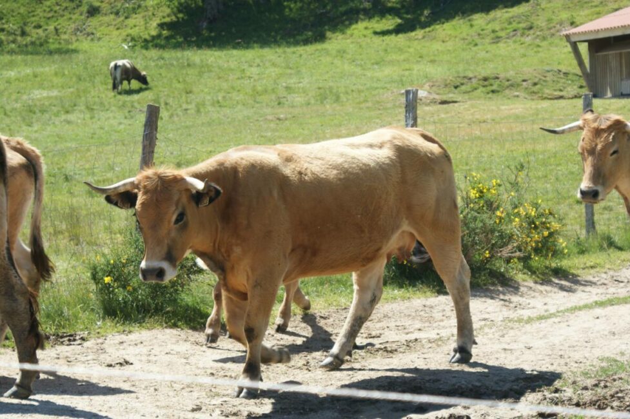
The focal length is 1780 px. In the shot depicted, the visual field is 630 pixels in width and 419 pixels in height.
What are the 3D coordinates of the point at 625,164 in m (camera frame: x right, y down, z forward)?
(3.43, -0.50, 19.65)

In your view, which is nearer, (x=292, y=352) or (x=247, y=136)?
(x=292, y=352)

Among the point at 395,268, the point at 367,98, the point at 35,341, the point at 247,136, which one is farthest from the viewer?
the point at 367,98

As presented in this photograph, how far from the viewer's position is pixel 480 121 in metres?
48.4

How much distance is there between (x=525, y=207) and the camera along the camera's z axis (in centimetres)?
2577

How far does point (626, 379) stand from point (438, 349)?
3.78 m

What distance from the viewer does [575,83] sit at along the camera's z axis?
63.1m

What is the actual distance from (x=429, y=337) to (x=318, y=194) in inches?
158

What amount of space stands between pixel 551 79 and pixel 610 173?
44397 mm

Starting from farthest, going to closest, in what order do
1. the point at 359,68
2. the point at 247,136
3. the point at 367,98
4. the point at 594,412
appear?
1. the point at 359,68
2. the point at 367,98
3. the point at 247,136
4. the point at 594,412

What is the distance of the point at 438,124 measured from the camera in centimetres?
4894

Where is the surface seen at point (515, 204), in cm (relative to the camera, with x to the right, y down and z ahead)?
(292, -7, 2588)

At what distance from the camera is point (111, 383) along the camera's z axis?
15116mm

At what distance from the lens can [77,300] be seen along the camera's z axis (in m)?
19.5

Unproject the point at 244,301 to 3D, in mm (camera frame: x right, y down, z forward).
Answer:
(-589, 770, 14908)

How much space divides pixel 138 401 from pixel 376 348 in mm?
4473

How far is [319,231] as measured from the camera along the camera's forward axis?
14.9 metres

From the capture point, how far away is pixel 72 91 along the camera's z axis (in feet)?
220

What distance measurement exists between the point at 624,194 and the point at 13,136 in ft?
109

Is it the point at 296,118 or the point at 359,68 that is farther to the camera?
the point at 359,68

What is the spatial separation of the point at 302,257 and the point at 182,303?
5.03 m

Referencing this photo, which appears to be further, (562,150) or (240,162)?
(562,150)

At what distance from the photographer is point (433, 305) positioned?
21.5m
